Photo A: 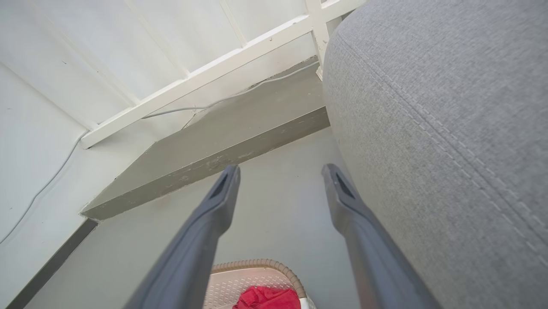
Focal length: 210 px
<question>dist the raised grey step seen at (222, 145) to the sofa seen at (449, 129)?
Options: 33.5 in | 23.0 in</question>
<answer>23.0 in</answer>
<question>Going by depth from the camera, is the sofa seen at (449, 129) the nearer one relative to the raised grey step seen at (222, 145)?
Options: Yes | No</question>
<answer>Yes</answer>
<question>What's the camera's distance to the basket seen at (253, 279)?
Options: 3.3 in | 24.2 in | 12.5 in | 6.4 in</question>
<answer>12.5 in</answer>
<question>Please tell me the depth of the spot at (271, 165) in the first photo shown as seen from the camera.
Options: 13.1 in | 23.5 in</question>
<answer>23.5 in</answer>
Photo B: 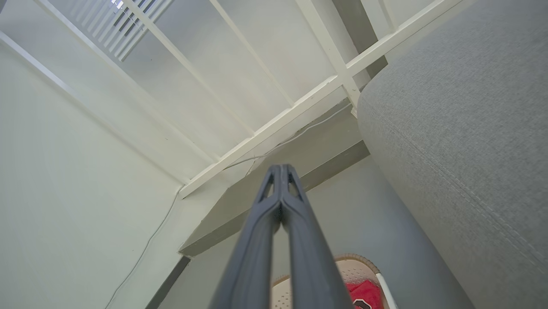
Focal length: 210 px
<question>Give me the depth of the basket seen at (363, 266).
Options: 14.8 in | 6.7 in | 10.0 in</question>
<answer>14.8 in</answer>
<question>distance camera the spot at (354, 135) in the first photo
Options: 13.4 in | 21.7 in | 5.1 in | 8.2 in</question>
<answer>8.2 in</answer>
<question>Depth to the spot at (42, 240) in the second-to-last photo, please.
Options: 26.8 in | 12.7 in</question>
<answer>26.8 in</answer>
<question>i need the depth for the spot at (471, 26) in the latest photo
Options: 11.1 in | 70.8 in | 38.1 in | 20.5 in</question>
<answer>11.1 in</answer>
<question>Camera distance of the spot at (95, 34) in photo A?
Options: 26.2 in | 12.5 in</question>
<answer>26.2 in</answer>
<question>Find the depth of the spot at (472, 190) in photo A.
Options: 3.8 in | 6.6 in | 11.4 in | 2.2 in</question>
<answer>3.8 in</answer>
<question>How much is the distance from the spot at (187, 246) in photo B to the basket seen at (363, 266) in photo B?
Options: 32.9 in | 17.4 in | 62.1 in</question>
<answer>32.9 in</answer>
